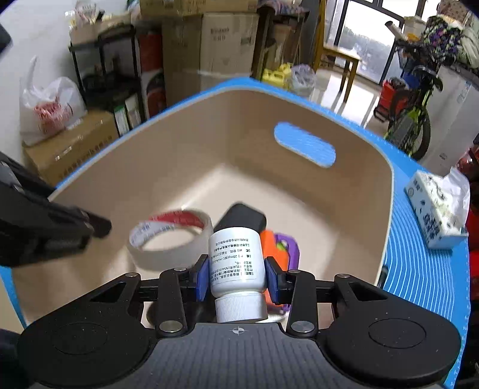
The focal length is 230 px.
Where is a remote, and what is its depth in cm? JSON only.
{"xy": [242, 215], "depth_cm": 25.0}
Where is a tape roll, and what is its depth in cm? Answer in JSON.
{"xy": [170, 235], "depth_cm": 24.1}
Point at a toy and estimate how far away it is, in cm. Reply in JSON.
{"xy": [278, 248], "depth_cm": 19.8}
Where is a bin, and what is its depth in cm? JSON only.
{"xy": [180, 143], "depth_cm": 21.8}
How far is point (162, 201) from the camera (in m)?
0.24
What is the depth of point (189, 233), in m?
0.25
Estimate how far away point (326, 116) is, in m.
0.21
